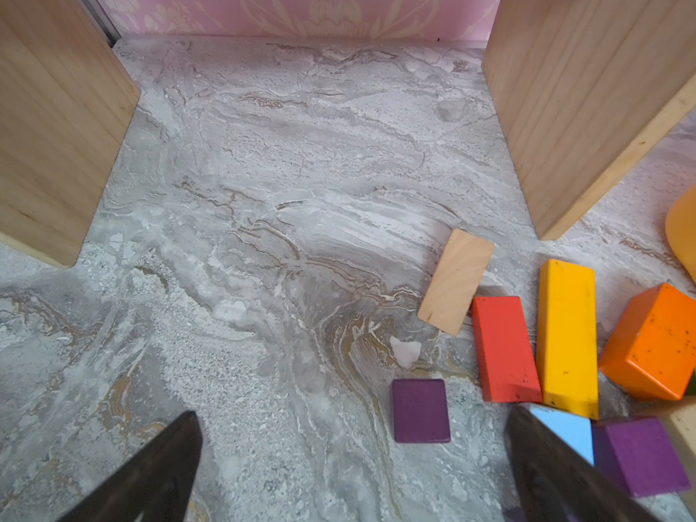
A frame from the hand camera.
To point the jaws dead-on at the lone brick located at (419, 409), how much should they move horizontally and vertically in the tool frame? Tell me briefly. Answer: Shift 3.6 centimeters right and 6.2 centimeters down.
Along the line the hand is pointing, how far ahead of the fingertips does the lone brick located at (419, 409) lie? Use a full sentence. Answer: Moving straight along its axis, the tool tip reaches the level of the lone brick located at (419, 409) after 5.1 centimeters.
